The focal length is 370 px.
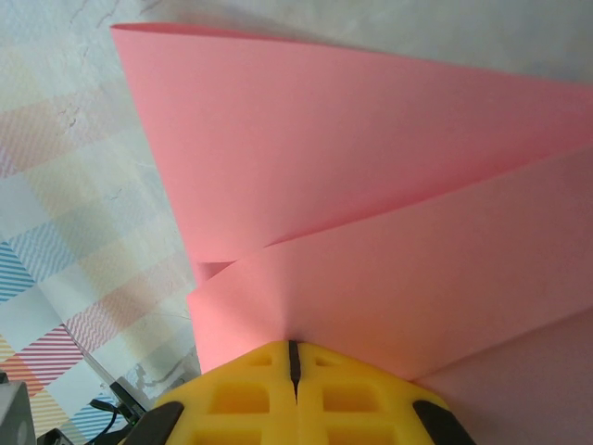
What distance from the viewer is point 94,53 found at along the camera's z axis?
85 mm

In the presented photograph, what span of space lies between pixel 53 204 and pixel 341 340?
18.8cm

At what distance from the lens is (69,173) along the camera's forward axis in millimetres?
148

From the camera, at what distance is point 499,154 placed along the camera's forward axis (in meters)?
0.04

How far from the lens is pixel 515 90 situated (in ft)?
0.12

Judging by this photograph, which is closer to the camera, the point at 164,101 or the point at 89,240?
the point at 164,101

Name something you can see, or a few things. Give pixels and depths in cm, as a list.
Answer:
- paper plane [371, 167]: 5.4 cm

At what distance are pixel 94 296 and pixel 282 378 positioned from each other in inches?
9.29

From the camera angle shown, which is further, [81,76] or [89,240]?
[89,240]

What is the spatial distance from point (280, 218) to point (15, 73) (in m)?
0.12

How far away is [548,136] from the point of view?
0.119ft

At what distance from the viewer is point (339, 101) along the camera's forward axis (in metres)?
0.05

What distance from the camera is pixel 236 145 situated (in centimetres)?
6.7

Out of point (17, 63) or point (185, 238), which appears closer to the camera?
point (185, 238)

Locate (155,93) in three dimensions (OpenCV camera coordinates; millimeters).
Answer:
(-26, -25, 70)

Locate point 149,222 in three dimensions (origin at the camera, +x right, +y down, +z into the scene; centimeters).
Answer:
(-4.6, -0.1, 11.6)

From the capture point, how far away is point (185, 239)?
0.311ft

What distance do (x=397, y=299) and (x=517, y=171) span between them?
0.098 ft
